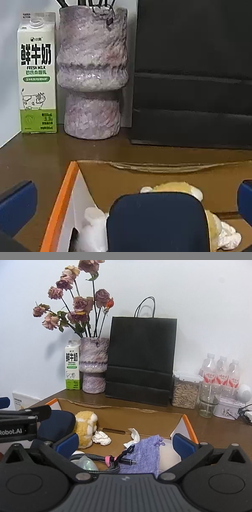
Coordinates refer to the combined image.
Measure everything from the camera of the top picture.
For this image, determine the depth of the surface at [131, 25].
The distance between the camera and the surface at [131, 25] comes out to 59.4 centimeters.
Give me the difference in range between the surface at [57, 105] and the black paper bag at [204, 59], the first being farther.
Along the viewing axis, the surface at [57, 105] lies beyond the black paper bag at [204, 59] by 9.9 centimeters.
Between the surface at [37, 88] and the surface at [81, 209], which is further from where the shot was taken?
In this photo, of the surface at [81, 209] and the surface at [37, 88], the more distant one is the surface at [37, 88].
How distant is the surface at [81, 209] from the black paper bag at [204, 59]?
As the crow flies, the black paper bag at [204, 59] to the surface at [81, 209] is 35.4 centimeters.
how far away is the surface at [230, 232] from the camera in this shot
The depth of the surface at [230, 232] is 28.6 centimeters.
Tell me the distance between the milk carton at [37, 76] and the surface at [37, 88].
As the crow flies, the milk carton at [37, 76] to the surface at [37, 88] is 2.3 centimeters.
